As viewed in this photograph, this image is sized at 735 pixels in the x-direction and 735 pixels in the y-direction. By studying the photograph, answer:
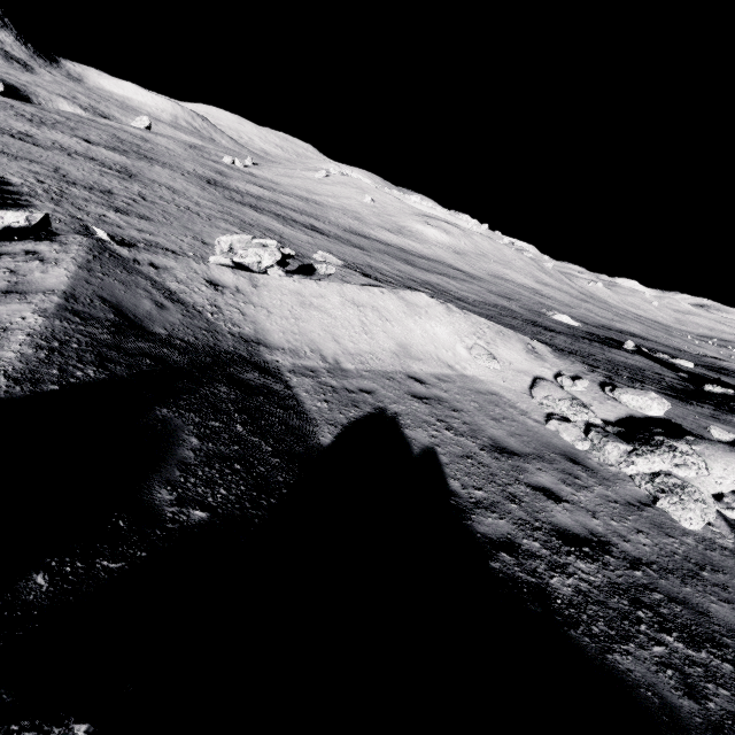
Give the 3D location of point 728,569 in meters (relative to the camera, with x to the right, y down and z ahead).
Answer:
(5.68, 3.17, 5.78)

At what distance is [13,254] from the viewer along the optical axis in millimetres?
7336

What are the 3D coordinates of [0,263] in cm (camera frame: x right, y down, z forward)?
(-693, -196, 694)

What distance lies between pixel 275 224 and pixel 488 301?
33924 millimetres

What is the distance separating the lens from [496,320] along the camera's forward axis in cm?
4112

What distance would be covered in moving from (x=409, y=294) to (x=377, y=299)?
1562mm

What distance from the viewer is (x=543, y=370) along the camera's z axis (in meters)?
11.8

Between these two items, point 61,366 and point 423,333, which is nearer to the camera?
point 61,366

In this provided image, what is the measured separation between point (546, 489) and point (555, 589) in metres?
2.25

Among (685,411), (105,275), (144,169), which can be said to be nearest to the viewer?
(105,275)

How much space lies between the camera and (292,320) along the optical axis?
9.58 m

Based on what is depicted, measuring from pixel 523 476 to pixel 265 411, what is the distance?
4.72m

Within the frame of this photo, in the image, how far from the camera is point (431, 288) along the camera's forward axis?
49.9 meters

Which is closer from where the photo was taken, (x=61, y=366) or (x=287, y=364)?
(x=61, y=366)

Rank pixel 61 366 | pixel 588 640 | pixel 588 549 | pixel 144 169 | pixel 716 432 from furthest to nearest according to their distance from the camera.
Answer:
pixel 144 169, pixel 716 432, pixel 588 549, pixel 61 366, pixel 588 640

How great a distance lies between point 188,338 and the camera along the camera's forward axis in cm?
707

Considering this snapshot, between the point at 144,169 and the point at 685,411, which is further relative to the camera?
the point at 144,169

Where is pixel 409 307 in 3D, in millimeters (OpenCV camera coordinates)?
(1426, -2051, 12500)

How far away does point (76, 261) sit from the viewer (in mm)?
7250

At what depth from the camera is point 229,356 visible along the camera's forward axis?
7242 mm

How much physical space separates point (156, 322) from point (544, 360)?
11295 mm

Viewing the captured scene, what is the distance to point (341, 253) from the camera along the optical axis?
50750mm

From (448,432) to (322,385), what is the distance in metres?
2.79
